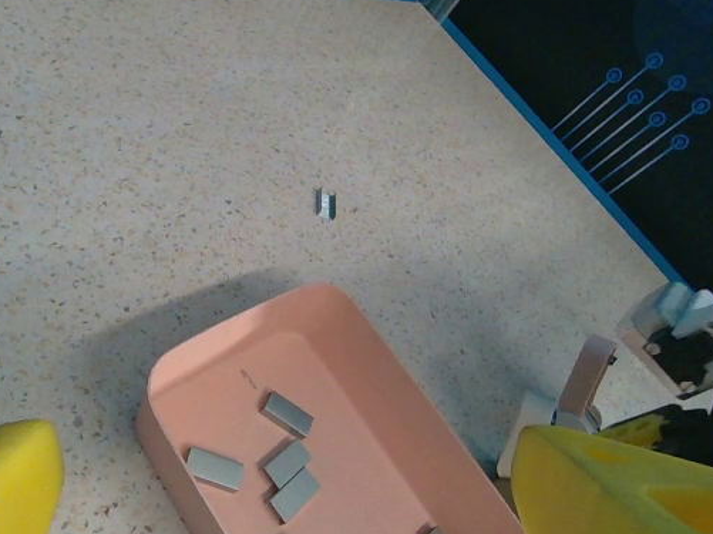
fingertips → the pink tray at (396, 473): 23.3 centimetres.
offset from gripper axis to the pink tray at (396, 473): Right by 6.1 centimetres, then down by 17.1 centimetres.
